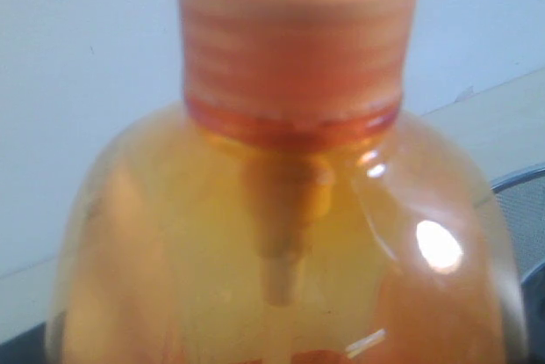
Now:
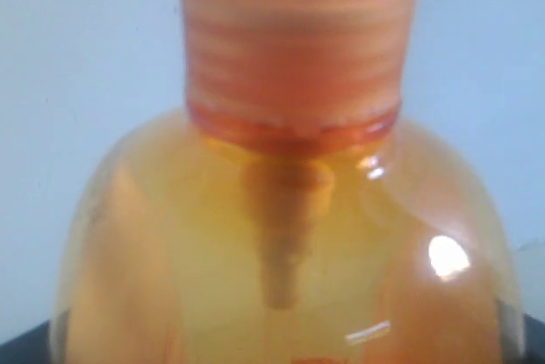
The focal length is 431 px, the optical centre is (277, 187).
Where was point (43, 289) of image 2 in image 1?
out of view
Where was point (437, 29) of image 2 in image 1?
out of view
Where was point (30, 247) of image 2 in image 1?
out of view
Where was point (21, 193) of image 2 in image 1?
out of view
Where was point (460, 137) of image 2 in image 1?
out of view
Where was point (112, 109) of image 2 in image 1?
out of view
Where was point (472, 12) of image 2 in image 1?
out of view
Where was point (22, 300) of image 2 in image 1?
out of view
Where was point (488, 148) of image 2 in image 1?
out of view
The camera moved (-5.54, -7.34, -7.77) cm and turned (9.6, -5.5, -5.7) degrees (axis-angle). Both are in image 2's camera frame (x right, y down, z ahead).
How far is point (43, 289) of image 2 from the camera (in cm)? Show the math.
Same point in image 1: out of view, so can't triangulate
Depth ~ 48.7 cm
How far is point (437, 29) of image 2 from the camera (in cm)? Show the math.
Same point in image 1: out of view, so can't triangulate
Depth ~ 39.3 cm
